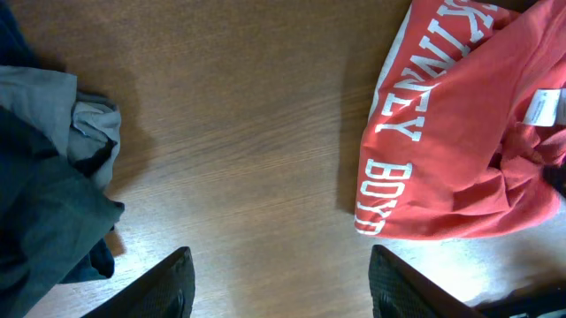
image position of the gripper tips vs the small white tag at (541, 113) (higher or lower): lower
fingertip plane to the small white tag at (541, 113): 17.8 cm
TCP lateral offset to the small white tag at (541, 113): 23.3 cm to the right
